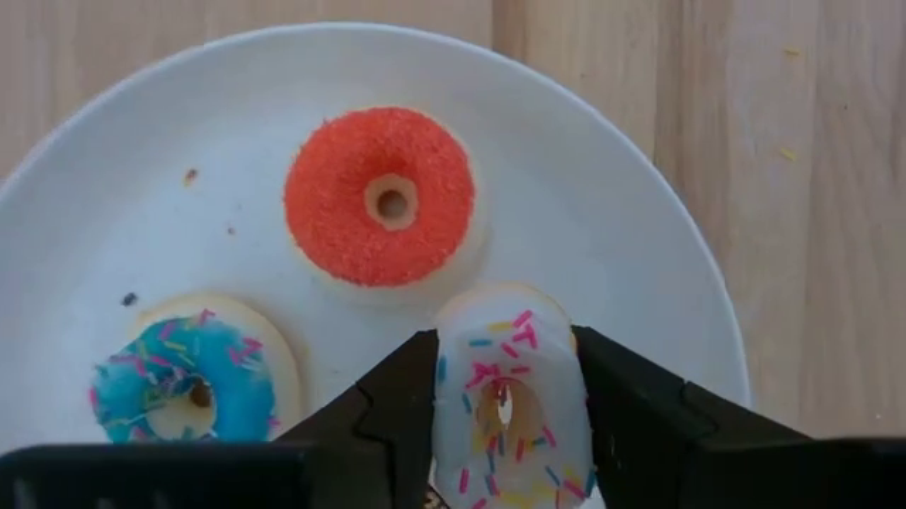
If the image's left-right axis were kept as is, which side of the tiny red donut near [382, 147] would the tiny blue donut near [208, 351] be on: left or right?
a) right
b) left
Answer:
b
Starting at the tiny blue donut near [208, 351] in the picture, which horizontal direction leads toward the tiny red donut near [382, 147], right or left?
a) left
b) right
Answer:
b
